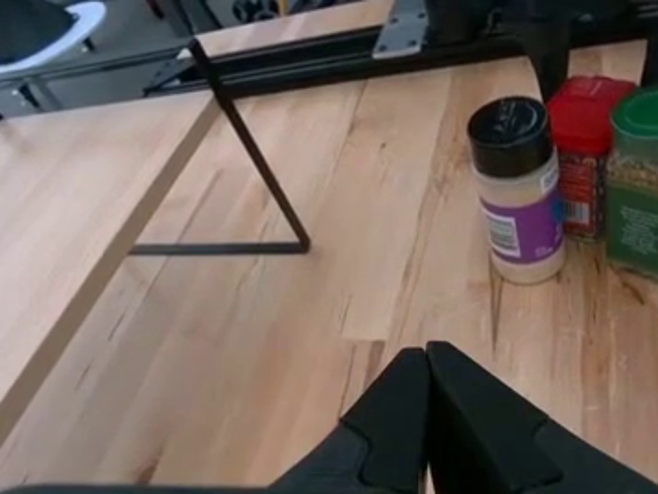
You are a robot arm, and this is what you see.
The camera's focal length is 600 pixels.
The three-part move needed to put the fingertips on the red tin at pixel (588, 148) is 113 millimetres to the right, 7 millimetres up and 251 millimetres forward.
Distance from the fingertips to the green-lidded jar at pixel (653, 177): 242 millimetres.
Depth-wise, along the approach, the dark-lidded purple-labelled jar at pixel (520, 187) lies in front of the fingers by 230 millimetres.
In this image, the dark-lidded purple-labelled jar at pixel (520, 187) sits on the gripper's right.
